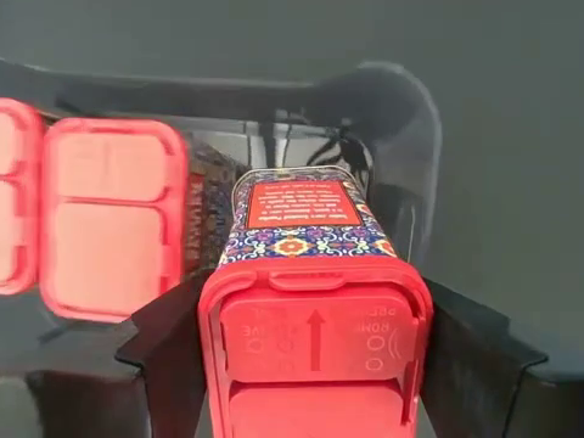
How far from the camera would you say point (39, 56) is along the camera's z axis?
0.21 metres

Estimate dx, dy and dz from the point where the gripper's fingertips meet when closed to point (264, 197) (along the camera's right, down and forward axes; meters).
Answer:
(-0.012, -0.026, 0.003)

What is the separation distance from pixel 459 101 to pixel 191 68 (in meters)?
0.14

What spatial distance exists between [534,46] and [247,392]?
202 mm

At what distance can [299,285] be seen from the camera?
0.07 metres

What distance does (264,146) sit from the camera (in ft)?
0.66

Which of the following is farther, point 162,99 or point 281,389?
point 162,99

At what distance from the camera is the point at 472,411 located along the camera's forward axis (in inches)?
2.81

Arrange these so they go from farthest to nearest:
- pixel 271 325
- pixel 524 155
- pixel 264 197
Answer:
1. pixel 524 155
2. pixel 264 197
3. pixel 271 325

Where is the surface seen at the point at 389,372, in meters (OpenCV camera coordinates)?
(0.020, 0.031, 0.080)

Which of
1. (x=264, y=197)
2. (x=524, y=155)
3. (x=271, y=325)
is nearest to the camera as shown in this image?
(x=271, y=325)

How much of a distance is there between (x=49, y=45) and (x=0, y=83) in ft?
0.26

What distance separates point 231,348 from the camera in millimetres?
76

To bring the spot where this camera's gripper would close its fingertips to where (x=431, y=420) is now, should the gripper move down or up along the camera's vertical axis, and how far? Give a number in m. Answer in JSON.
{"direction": "down", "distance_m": 0.023}

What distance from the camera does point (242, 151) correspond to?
0.665ft

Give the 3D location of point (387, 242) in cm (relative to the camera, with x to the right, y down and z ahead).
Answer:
(2.1, 0.5, 8.7)

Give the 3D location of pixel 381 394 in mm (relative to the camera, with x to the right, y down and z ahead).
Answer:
(18, 37, 82)

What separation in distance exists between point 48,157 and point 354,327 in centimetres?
11.1

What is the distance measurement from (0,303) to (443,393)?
244mm

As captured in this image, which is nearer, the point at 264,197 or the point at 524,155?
the point at 264,197

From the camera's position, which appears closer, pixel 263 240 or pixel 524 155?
pixel 263 240

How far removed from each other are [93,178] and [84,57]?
0.415ft

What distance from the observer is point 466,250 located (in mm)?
197

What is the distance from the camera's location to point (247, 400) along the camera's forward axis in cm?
8.1

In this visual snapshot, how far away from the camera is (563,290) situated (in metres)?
0.19

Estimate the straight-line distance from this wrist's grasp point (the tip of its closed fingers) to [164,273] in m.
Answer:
0.05

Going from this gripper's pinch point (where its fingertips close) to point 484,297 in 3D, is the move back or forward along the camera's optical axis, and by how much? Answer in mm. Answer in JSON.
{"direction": "forward", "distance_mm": 87}
